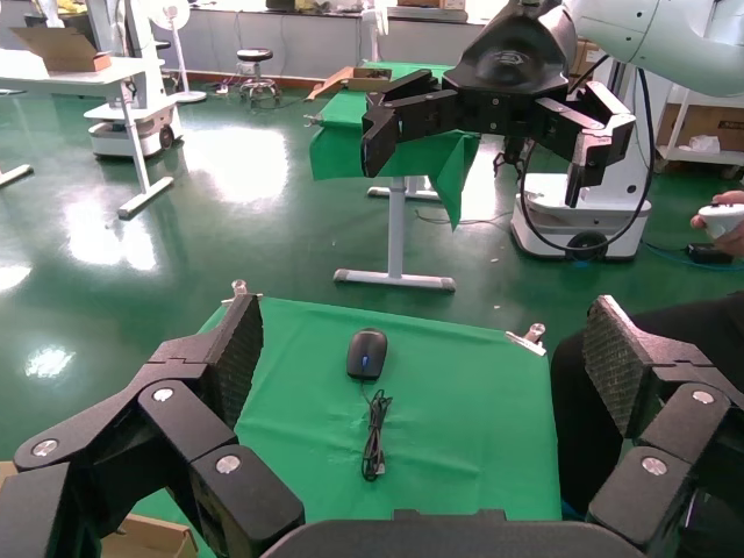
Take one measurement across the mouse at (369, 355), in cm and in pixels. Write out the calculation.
Actual size ~ 6.0 cm
Opposite edges: (347, 352), (384, 357)
Size in the image = sqrt((384 - 347)**2 + (357 - 352)**2) = 37 px
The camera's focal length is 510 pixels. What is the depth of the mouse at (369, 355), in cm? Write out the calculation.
Depth = focal length * actual size / size in the image = 510 * 6.0 / 37 = 82.7 cm
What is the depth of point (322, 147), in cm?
194.9
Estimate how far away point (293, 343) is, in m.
0.861
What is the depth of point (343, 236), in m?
2.966
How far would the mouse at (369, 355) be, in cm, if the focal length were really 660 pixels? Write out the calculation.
Depth = focal length * actual size / size in the image = 660 * 6.0 / 37 = 107.0 cm
